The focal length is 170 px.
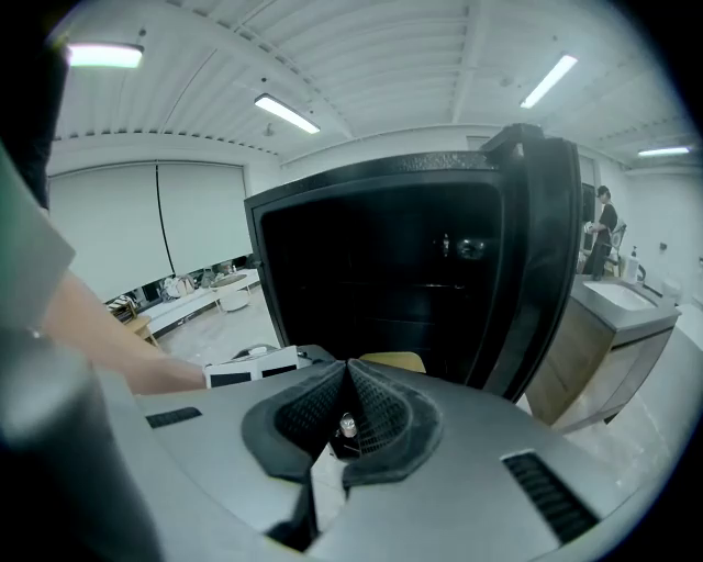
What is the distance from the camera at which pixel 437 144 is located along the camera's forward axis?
7.801 feet

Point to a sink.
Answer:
(622, 296)

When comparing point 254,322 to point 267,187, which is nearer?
point 254,322

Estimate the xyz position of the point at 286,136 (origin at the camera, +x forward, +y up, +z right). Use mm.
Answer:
(2597, 2858, -1299)

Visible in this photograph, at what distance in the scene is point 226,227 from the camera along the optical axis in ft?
8.930

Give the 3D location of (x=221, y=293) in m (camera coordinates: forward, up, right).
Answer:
(2.179, -0.232, -2.003)

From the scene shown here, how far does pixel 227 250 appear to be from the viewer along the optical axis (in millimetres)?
2807

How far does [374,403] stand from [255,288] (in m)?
3.625

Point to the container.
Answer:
[391,360]

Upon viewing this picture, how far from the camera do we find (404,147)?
8.592 feet

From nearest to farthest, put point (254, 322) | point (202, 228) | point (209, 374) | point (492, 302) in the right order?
1. point (209, 374)
2. point (492, 302)
3. point (254, 322)
4. point (202, 228)

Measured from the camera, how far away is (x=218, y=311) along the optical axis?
218.4cm

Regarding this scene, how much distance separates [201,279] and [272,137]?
304.5 cm

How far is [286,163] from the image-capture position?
3.405 meters

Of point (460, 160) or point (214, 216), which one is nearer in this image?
point (460, 160)

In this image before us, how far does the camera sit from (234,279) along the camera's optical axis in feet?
7.798

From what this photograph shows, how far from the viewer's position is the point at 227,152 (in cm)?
224.3

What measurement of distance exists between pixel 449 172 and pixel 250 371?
0.250 metres

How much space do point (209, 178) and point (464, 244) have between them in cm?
387.3
